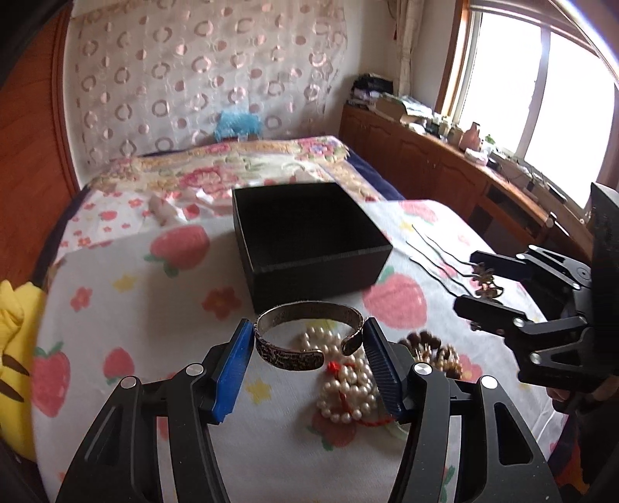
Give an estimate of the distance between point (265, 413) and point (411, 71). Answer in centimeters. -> 237.7 cm
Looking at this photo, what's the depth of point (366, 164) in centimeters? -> 120.6 cm
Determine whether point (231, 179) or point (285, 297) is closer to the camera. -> point (285, 297)
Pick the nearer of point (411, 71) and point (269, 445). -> point (269, 445)
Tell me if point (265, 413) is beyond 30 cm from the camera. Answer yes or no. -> no
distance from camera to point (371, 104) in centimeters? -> 164.1 cm
